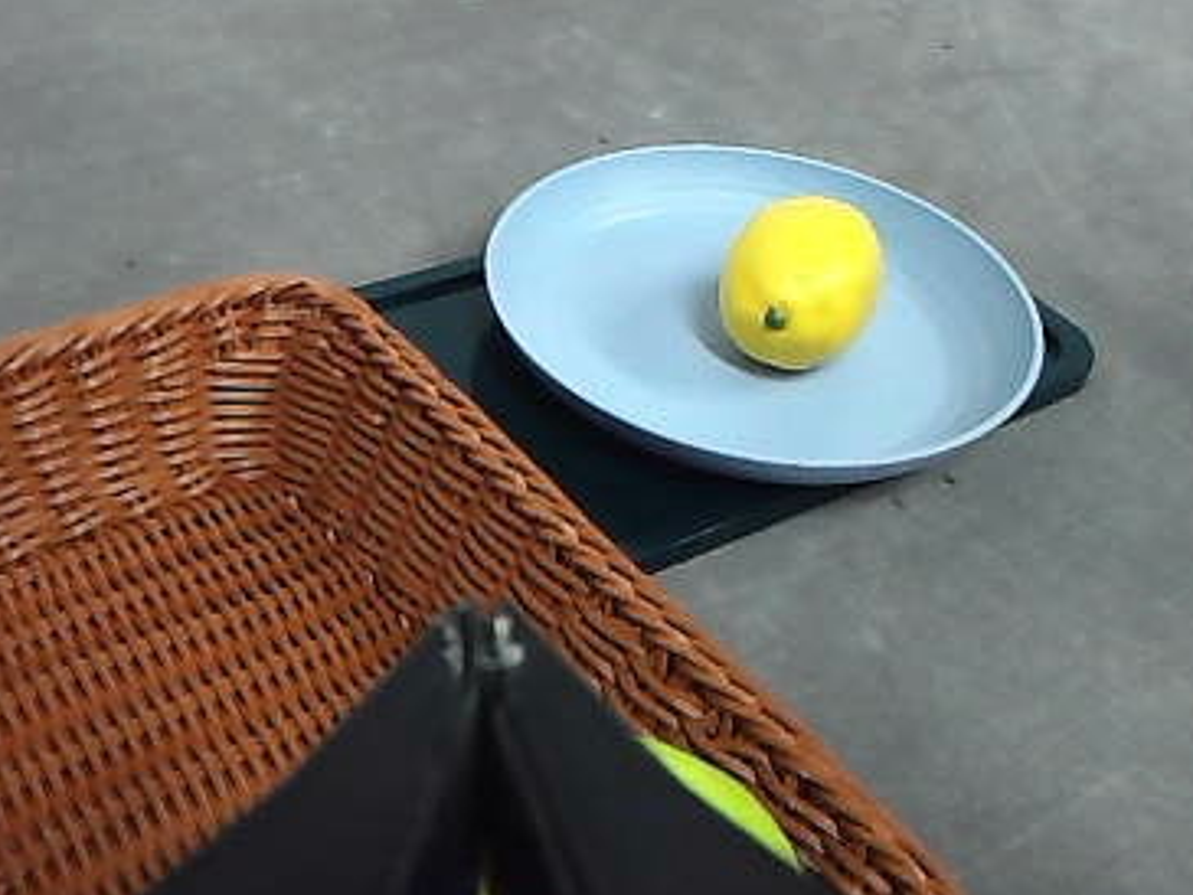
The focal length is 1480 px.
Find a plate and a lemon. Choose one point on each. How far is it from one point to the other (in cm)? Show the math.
Plate: pixel (606, 256), depth ≈ 58.1 cm
Lemon: pixel (802, 272), depth ≈ 50.7 cm
Offset in the image plane ≈ 6.2 cm
Depth offset = 58.1 - 50.7 = 7.4 cm
Distance = √(offset in the image plane² + depth offset²) = √(6.2² + 7.4²) = 9.7 cm
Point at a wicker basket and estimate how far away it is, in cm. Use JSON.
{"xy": [47, 589], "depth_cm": 42.0}
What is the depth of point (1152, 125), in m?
0.73
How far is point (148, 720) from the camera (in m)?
0.39
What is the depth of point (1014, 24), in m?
0.81
